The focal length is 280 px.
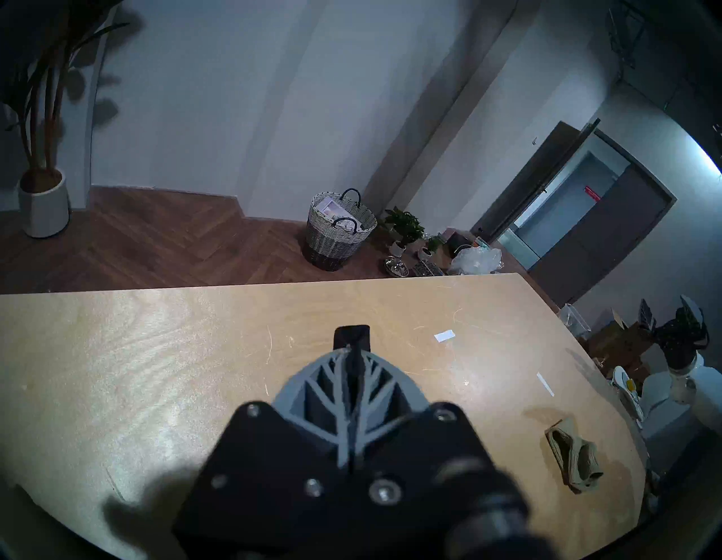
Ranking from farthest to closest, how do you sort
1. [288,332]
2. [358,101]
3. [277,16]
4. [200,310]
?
[358,101] > [277,16] > [288,332] > [200,310]

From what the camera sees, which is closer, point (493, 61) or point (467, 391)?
point (467, 391)

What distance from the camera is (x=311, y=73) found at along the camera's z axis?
1.158m

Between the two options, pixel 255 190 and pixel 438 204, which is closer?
pixel 255 190

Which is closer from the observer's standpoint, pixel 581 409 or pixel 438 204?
pixel 581 409

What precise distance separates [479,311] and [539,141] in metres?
3.423

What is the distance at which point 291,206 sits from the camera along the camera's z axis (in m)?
1.698

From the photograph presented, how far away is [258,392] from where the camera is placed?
0.193m

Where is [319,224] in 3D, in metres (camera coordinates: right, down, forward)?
(-0.175, -0.266, 1.346)

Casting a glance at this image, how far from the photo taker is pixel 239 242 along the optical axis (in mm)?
1383

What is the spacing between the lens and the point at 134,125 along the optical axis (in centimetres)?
105.9

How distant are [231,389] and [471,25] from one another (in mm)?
2275

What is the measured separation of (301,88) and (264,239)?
777mm

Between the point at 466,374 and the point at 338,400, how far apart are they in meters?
0.291

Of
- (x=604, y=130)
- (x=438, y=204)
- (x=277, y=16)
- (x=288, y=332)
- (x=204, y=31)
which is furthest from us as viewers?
(x=604, y=130)

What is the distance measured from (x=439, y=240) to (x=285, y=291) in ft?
8.130

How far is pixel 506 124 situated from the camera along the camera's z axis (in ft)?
6.850

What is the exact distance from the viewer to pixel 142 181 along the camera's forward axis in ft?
4.165

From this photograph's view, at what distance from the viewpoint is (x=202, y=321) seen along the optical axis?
0.208 m

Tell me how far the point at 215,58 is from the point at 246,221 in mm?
817

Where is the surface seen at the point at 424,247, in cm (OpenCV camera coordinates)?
(57.6, -25.4, 224.4)

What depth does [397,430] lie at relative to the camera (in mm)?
69

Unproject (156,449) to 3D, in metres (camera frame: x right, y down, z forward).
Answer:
(-0.115, 0.100, 0.135)
